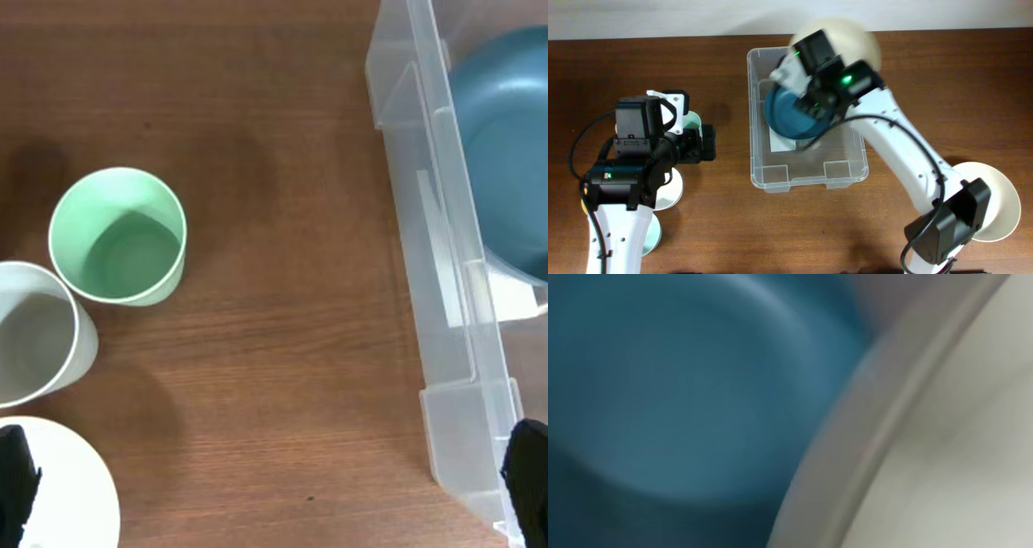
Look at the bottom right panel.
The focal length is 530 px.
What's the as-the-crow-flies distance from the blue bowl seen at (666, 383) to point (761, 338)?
About 6.3 centimeters
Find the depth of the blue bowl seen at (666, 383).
About 30.0 centimeters
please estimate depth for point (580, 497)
About 27.4 centimeters
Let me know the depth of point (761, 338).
About 31.8 centimeters
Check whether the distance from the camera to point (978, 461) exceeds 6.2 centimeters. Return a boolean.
True
